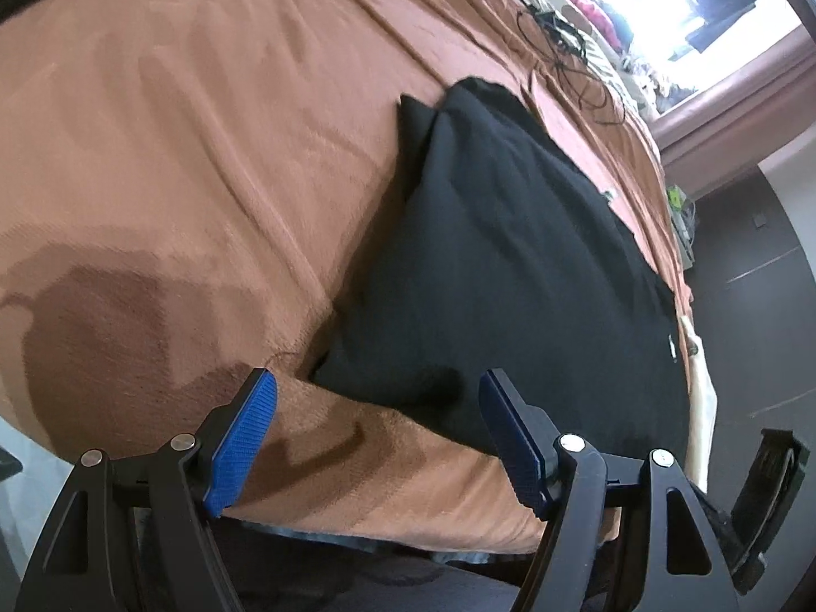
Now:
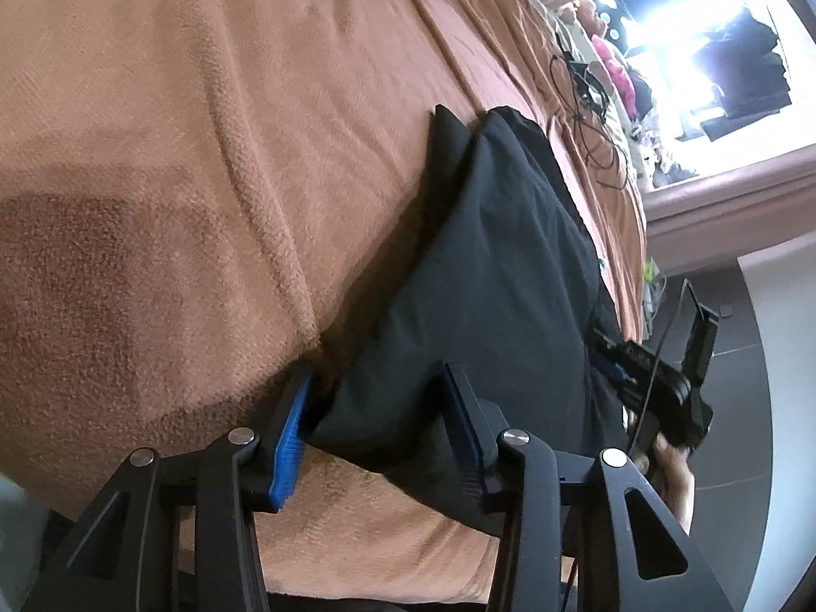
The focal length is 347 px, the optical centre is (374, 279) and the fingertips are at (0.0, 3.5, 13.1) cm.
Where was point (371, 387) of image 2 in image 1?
[361, 343]
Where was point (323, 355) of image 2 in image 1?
[336, 316]
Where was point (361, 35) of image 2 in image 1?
[317, 56]
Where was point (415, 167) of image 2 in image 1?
[388, 153]
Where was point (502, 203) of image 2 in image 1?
[474, 166]
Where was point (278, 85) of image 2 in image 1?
[256, 121]
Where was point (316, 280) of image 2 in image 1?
[319, 262]
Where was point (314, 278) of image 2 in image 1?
[317, 260]
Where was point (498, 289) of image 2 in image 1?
[482, 244]
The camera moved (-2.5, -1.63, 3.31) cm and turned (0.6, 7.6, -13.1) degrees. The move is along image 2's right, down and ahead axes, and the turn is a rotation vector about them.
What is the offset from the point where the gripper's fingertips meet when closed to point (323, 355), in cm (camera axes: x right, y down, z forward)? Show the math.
In image 1: (336, 316)
Lens distortion: small
Without the rotation = (336, 316) rotated by (-0.6, -7.6, 13.1) degrees = (281, 305)
Parallax in y = 305 - 355 = -50 px
Pixels from centre = 305 - 279 = 26 px
Depth = (focal length * move down - pixels from centre * move ahead) / parallax = (347 * (-1.63) - 26 * 3.31) / (-50) = (-565.61 - 86.06) / (-50) = -651.67 / (-50) = 13.0 cm
Right of the camera = (x - centre x) * depth / focal length = (323 - 374) * 13.0 / 347 = -1.9 cm
Down from the camera = (y - centre y) * depth / focal length = (355 - 279) * 13.0 / 347 = 2.8 cm
Offset = (right, down, depth) - fingertips = (-1.9, 2.8, 13.0) - (0.0, 3.5, 13.1) = (-1.9, -0.7, -0.1) cm
Between the fingers? yes
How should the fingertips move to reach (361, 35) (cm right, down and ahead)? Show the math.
In image 1: (317, 56)
Lens distortion: large, but it mostly cancels out here
Without the rotation = (317, 56) rotated by (-0.6, -7.6, 13.1) degrees = (323, 44)
Parallax in x = 323 - 361 = -38 px
Pixels from centre = 323 - 374 = -51 px
Depth = (focal length * move right - pixels from centre * move ahead) / parallax = (347 * (-2.5) - (-51) * 3.31) / (-38) = (-867.5 - (-168.81)) / (-38) = -698.69 / (-38) = 18.4 cm
Right of the camera ~ -0.9 cm
Down from the camera ~ -15.8 cm
Offset = (right, down, depth) - fingertips = (-0.9, -15.8, 18.4) - (0.0, 3.5, 13.1) = (-0.9, -19.3, 5.3) cm
Between the fingers? no
